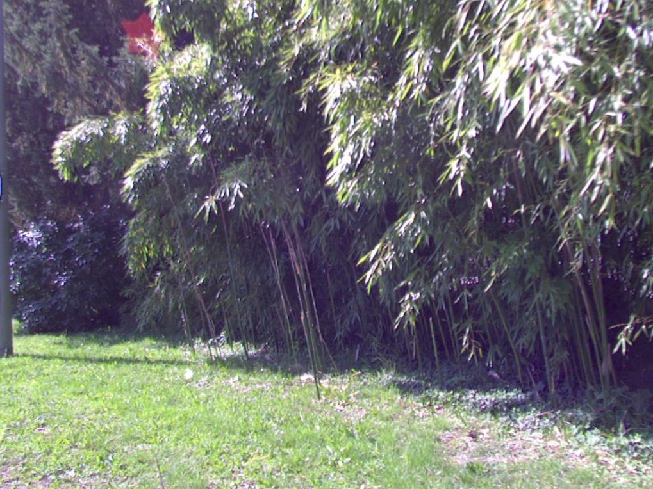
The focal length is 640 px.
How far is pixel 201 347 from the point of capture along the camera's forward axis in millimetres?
9261

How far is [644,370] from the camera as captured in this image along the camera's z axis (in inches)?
266

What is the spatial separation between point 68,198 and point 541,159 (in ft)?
32.4

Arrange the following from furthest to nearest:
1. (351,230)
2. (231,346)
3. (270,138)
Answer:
(231,346)
(270,138)
(351,230)

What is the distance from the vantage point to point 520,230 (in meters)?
5.54

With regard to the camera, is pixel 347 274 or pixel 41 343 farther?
pixel 41 343

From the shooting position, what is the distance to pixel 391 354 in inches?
306

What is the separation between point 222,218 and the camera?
8.30 meters

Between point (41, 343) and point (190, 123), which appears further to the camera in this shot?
point (41, 343)

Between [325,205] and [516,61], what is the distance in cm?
430

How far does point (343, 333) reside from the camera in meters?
7.82

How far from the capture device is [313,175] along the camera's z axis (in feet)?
22.4

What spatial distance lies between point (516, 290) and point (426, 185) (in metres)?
1.13

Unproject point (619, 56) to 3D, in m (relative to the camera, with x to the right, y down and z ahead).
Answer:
(1.07, -0.67, 2.32)

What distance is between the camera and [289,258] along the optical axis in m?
7.72

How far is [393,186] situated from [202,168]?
144 inches

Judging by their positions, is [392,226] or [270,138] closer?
[392,226]

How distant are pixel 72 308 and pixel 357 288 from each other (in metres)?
6.69

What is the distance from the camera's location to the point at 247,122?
682 cm

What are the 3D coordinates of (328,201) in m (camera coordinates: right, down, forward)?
(0.02, -0.43, 6.63)

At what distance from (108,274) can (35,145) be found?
3650mm

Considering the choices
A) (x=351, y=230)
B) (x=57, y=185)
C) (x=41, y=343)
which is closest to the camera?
(x=351, y=230)

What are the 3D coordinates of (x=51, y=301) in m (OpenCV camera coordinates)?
(-5.12, 1.03, 12.05)
